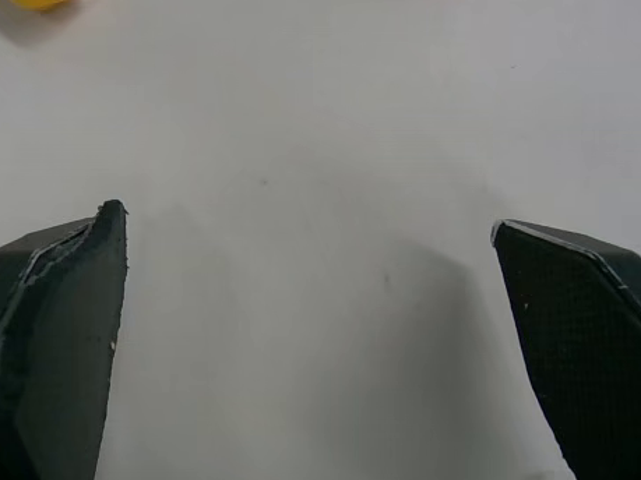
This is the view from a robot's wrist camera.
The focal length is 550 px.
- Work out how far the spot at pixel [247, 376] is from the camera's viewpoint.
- Approx. 0.096 m.
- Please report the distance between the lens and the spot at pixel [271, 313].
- Approx. 0.101 m.
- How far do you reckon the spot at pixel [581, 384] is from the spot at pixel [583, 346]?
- Approx. 0.005 m.
